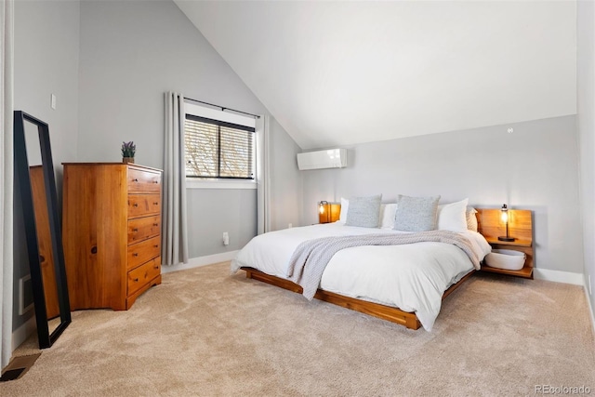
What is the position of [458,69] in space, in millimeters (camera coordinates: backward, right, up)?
(-3037, 1695, 1358)

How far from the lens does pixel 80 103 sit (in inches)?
117

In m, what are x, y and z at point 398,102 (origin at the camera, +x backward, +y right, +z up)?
(-3.70, 1.29, 1.23)

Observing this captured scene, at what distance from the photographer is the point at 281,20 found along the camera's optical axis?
133 inches

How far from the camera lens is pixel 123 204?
96.0 inches

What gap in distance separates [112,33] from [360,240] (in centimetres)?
348

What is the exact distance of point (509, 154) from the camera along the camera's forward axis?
339cm

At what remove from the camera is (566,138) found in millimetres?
3066

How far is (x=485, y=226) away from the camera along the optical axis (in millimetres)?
3514

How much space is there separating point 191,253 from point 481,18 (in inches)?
158

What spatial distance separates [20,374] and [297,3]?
3.74m

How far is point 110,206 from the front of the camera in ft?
7.97

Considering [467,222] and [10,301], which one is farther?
[467,222]

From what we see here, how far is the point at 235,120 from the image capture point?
437 cm

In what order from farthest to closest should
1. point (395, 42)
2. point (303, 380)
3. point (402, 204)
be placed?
point (402, 204), point (395, 42), point (303, 380)

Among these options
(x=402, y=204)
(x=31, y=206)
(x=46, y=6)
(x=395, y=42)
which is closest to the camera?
(x=31, y=206)

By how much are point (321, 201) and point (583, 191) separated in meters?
3.34

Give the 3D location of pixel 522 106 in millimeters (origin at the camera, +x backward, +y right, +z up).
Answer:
(-3164, 2469, 1008)

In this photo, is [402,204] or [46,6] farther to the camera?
[402,204]

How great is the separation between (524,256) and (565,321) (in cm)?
114

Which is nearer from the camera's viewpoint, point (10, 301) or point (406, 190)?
point (10, 301)

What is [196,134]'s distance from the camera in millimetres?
4000

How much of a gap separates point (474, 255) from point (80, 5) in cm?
468
